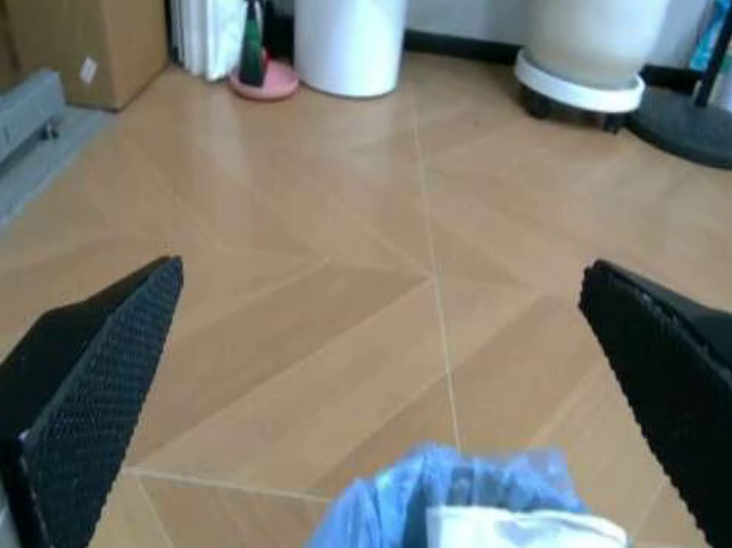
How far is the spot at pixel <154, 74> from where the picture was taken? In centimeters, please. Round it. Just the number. 148
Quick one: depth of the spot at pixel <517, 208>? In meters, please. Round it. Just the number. 1.19
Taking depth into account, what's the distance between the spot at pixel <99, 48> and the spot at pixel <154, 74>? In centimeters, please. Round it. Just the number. 27
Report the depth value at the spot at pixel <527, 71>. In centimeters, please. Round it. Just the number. 163
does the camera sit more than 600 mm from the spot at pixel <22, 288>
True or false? true
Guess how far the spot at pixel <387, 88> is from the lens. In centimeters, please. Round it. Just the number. 163
